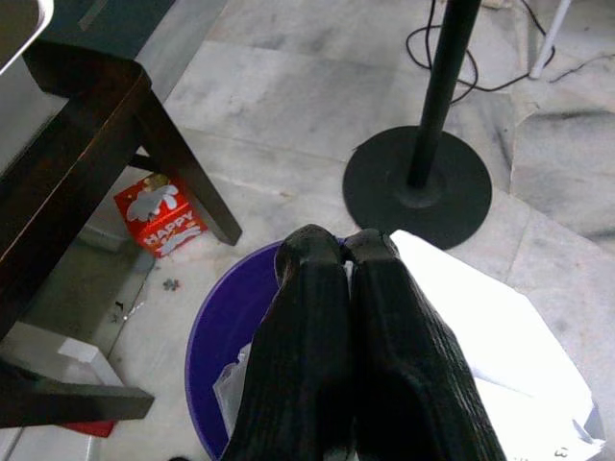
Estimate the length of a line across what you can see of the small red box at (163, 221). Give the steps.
Actual size: about 14.2 cm
Edges: (138, 182), (178, 245)
Size in the image = sqrt((178 - 138)^2 + (245 - 182)^2) = 75 px
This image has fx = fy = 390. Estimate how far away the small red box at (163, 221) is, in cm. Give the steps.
Distance = focal length * actual size / size in the image = 390 * 14.2 / 75 = 73.8 cm
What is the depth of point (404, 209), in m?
0.756
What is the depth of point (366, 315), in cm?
6.5
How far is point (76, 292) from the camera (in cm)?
76.6
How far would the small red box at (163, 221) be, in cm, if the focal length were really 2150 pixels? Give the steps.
Distance = focal length * actual size / size in the image = 2150 * 14.2 / 75 = 407.1 cm
